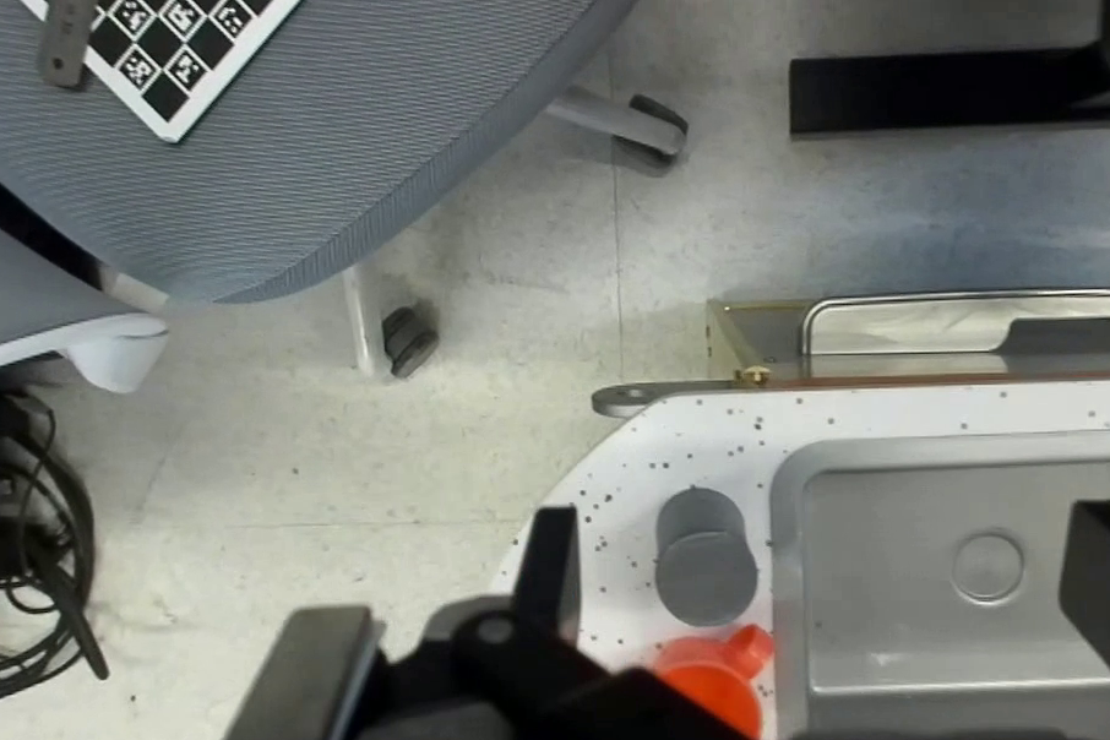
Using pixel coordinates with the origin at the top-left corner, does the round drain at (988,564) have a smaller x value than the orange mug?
no
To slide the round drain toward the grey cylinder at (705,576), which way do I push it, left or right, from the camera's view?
left
